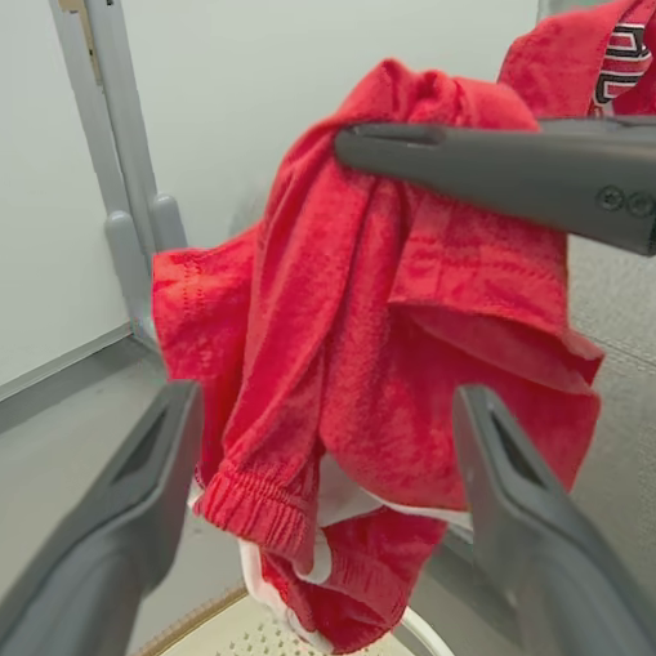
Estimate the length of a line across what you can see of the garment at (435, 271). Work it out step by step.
True size ≈ 11.5 cm
Endpoints: (310, 127), (588, 449)
Size in pixels = √((588 - 310)² + (449 - 127)²) = 425 px
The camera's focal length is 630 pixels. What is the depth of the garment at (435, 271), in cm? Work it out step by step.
Depth = focal length · true size / size in pixels = 630 · 11.5 / 425 = 17.0 cm
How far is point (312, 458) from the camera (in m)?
0.174
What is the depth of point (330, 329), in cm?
16.9
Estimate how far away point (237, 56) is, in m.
0.838
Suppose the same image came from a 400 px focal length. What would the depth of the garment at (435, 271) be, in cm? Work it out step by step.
Depth = focal length · true size / size in pixels = 400 · 11.5 / 425 = 10.8 cm
